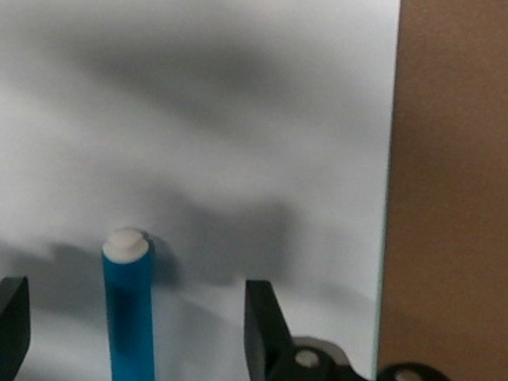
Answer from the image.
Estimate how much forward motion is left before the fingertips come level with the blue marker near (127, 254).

1.1 centimetres

